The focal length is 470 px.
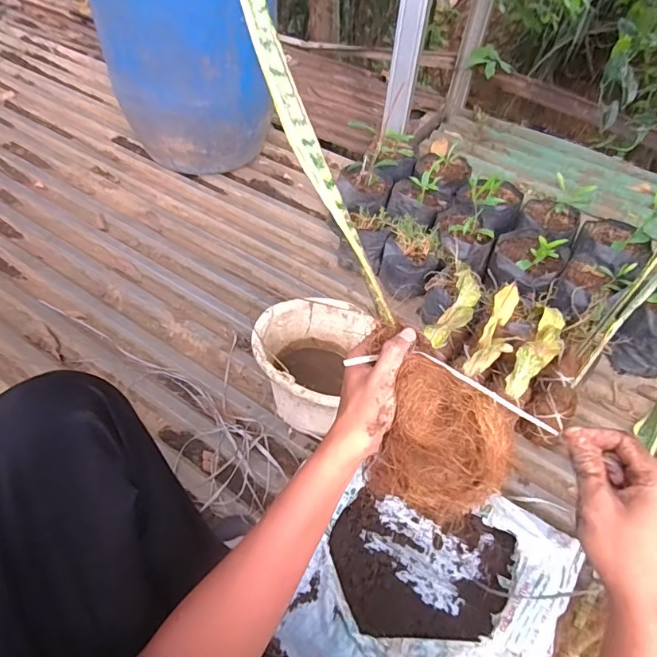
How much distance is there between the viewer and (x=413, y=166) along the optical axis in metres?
1.20

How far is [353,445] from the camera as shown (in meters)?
0.41

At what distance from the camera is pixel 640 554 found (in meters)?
0.32

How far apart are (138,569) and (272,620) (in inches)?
4.80

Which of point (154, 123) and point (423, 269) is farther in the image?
point (154, 123)

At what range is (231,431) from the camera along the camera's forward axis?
0.85 metres

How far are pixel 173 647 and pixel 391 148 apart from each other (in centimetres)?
118.5

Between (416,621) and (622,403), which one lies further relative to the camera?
(622,403)

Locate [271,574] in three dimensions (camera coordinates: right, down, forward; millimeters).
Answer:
(-47, 202, 383)

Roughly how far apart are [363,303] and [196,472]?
538 millimetres

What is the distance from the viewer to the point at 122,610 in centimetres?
38.0

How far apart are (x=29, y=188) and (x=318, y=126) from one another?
882 mm

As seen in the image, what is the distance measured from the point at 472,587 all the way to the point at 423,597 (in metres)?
0.08

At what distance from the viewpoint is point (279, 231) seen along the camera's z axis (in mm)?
1275

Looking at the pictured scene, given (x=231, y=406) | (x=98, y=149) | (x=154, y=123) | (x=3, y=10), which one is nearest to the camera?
(x=231, y=406)

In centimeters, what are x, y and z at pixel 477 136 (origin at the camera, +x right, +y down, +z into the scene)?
(52.7, -67.8, 164.5)

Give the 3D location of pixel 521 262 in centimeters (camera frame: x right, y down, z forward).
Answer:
(42.2, -14.4, 102.0)

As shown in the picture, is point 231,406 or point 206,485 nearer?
point 206,485

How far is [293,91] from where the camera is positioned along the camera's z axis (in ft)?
1.32

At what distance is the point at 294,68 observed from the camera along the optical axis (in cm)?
180.4

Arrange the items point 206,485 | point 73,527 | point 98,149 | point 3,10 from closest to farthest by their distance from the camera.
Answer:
1. point 73,527
2. point 206,485
3. point 98,149
4. point 3,10

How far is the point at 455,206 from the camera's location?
1158mm

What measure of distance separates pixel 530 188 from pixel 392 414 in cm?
127.1
